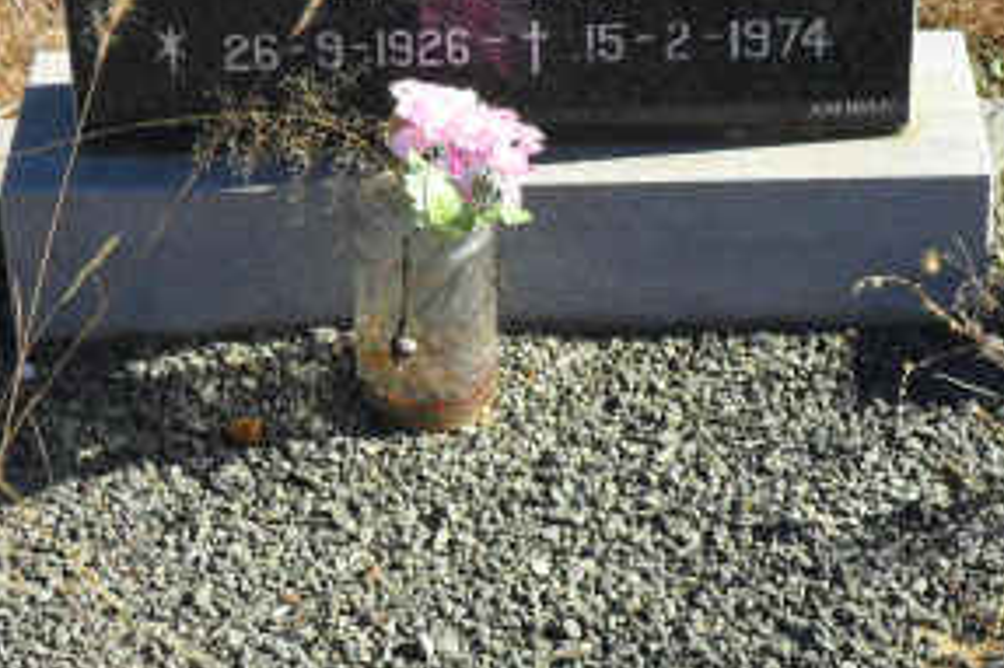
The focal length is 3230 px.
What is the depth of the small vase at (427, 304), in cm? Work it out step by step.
Endpoints: (397, 187), (397, 425)
True size: about 16.9 cm
Apparent size = 425 - 187 = 238 px
Distance = focal length * true size / apparent size = 3230 * 16.9 / 238 = 229.4 cm
